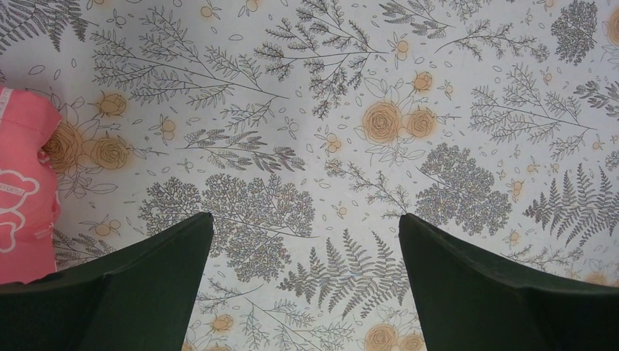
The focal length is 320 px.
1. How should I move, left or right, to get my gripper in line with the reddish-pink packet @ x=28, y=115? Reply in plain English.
From the hand's current position, the reddish-pink packet @ x=28, y=115 is to the left.
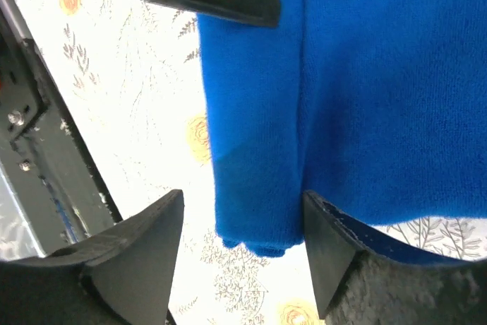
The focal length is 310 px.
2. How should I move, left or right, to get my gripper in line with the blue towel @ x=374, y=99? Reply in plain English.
From the hand's current position, the blue towel @ x=374, y=99 is to the right.
